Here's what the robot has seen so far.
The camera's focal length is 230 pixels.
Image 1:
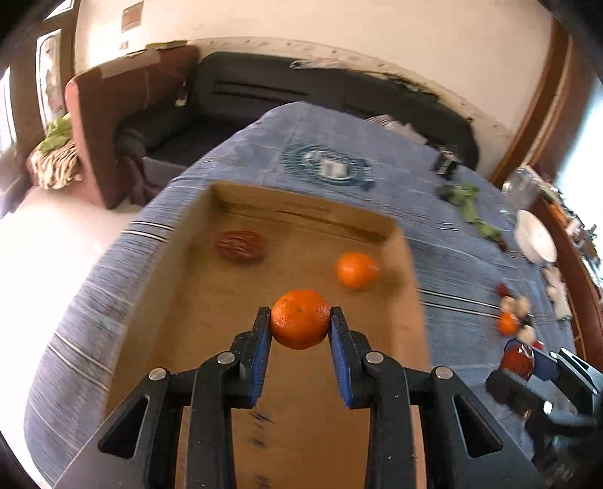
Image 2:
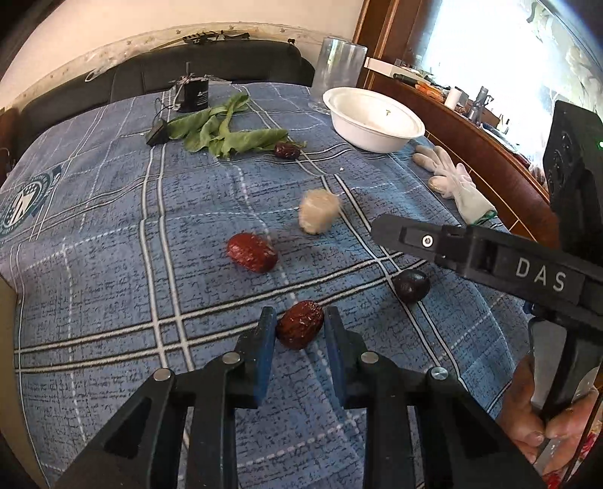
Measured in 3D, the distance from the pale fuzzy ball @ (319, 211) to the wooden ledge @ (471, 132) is sixty-four centimetres.
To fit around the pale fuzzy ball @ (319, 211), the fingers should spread three centimetres.
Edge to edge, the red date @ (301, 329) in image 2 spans two centimetres.
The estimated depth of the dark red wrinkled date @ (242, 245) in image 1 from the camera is nineteen centimetres.
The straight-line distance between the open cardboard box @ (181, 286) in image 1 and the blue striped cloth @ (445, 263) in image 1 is thirty centimetres.
